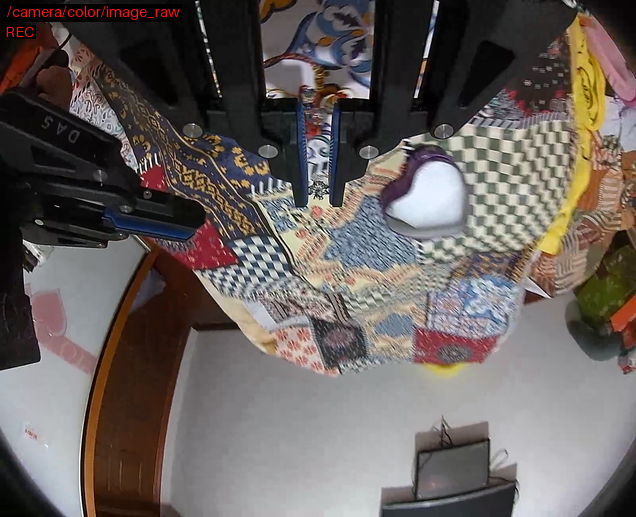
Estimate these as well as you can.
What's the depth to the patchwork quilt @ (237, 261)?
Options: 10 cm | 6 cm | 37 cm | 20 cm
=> 37 cm
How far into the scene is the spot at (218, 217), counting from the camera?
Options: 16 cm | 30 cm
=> 30 cm
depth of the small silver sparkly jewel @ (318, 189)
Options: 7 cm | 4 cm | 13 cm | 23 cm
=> 23 cm
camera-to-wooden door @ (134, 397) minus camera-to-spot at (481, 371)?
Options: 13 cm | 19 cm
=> 19 cm
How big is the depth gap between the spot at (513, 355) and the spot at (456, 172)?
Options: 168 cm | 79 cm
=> 79 cm
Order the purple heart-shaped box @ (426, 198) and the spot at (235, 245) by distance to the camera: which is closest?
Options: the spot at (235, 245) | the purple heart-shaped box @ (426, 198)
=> the purple heart-shaped box @ (426, 198)
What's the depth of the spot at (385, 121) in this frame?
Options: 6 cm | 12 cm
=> 6 cm
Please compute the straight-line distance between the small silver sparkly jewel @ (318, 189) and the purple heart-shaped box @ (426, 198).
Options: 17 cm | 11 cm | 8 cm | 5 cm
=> 11 cm
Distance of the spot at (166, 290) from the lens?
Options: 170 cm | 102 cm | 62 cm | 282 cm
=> 170 cm
